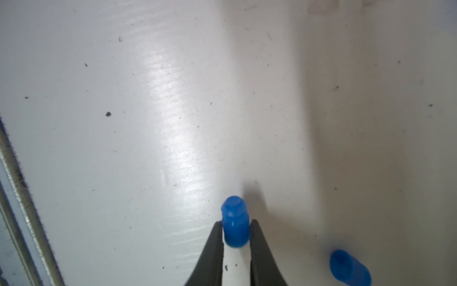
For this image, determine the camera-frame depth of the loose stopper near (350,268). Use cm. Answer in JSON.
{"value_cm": 10}
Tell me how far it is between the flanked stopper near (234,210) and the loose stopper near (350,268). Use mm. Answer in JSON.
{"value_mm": 78}
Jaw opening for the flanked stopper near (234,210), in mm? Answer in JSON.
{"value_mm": 15}
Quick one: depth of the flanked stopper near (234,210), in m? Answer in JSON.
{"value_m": 0.09}
